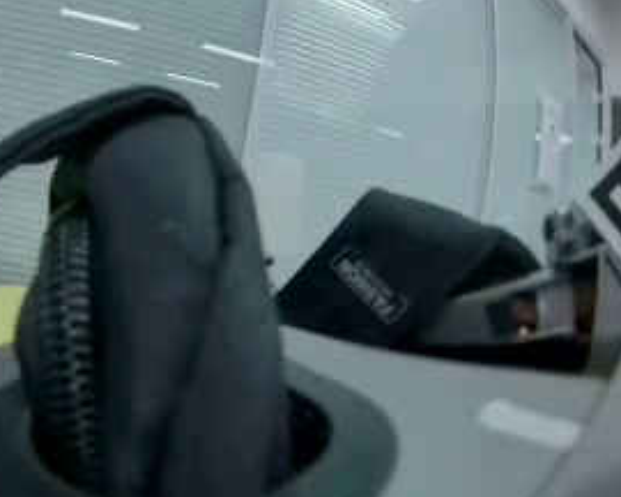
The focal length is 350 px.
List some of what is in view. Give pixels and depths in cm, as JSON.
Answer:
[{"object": "zipper", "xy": [63, 357], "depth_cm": 6.7}]

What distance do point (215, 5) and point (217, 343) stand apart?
2.906 ft

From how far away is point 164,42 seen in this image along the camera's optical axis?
653 mm

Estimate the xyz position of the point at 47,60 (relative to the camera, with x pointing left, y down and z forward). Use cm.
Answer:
(53.5, -38.3, 50.8)

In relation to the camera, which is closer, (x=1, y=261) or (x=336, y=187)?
(x=1, y=261)

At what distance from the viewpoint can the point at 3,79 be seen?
0.46 metres

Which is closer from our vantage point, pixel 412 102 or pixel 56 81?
pixel 56 81

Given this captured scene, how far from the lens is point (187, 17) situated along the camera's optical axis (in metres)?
0.67

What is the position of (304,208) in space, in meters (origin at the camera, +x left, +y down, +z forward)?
(0.014, -0.109, 0.997)

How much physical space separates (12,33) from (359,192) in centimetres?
103.5

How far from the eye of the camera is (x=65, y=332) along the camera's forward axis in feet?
0.22

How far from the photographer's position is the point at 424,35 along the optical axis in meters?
1.15

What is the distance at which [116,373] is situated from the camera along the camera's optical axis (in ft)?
0.24

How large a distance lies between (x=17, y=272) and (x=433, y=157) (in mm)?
1329

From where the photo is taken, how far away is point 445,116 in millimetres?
1287

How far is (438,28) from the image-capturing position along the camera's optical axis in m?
1.20

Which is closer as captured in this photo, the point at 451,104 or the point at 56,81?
the point at 56,81

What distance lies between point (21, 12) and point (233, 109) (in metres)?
0.57
